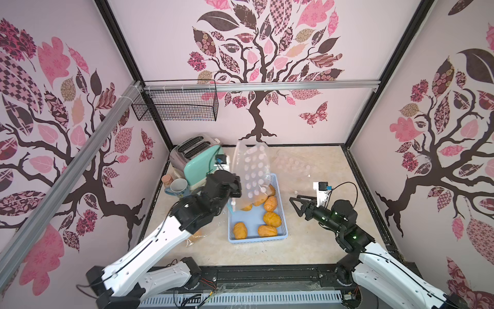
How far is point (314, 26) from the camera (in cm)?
76.8
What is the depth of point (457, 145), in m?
0.612
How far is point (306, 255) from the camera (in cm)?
81.6
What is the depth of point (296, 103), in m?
1.062
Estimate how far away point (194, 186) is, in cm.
99.4
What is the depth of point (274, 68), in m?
0.901
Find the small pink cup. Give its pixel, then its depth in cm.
(167, 179), 92.7 cm
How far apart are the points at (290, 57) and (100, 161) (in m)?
0.898
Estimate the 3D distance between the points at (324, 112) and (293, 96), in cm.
23.7
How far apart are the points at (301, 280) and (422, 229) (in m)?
0.470
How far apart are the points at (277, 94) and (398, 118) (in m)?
0.583
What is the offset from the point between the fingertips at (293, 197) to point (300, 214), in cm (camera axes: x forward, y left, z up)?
-7.5, -1.0, -5.0
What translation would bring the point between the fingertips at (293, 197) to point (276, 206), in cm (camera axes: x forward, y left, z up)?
19.0, 4.1, -8.0
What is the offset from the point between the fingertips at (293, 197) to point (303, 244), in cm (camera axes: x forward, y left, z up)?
9.3, -6.9, -23.2
